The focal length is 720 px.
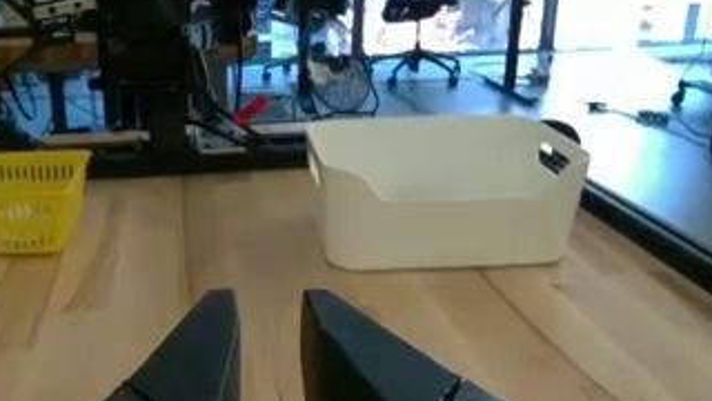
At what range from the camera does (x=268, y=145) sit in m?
0.770

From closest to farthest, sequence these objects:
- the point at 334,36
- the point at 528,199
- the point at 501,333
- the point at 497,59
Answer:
the point at 501,333
the point at 528,199
the point at 334,36
the point at 497,59

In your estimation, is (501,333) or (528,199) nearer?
(501,333)

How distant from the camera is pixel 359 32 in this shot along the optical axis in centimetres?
421.6

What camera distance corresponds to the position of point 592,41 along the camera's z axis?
15.575 ft

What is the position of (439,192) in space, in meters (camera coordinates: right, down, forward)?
(0.069, -0.007, 0.661)

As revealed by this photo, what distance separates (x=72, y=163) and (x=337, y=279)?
0.868 feet

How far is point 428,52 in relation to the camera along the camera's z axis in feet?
14.889

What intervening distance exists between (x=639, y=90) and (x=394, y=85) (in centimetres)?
133.7

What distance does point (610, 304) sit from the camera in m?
0.520

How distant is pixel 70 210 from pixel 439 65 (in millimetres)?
4304

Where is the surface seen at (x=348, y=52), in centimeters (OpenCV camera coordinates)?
(-6.0, -85.7, 428.5)

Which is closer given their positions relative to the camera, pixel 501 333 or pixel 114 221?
pixel 501 333

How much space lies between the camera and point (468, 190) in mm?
665

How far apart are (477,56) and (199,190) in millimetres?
4143

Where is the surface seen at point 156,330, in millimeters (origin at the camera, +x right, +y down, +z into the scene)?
(-127, 83, 451)

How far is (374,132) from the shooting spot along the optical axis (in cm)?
63.6

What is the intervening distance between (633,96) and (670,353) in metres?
4.105

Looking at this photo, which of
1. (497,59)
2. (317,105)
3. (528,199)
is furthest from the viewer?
(497,59)

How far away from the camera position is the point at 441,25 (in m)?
4.550

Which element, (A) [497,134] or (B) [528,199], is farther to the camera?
(A) [497,134]

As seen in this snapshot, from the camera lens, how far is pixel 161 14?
54.1 centimetres

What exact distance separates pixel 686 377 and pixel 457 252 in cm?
16.4
